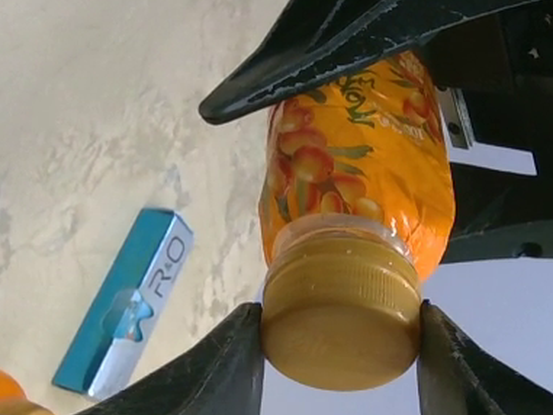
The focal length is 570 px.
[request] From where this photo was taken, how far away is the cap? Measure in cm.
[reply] 12.7
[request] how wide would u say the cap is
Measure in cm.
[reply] 3.7
